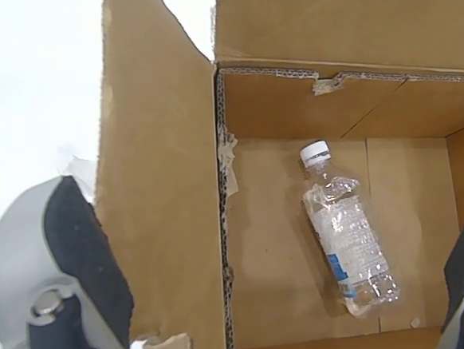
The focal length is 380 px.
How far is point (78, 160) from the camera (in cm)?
38.1
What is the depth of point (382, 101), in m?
0.354
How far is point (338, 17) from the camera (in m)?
0.258
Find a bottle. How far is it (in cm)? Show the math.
Pixel: (349, 243)
Endpoints: (312, 142), (374, 307)
Apparent size = sqrt((374 - 312)^2 + (307 - 142)^2) = 176 px
Physical size: about 18.0 cm
Depth = focal length * physical size / apparent size = 380 * 18.0 / 176 = 38.9 cm
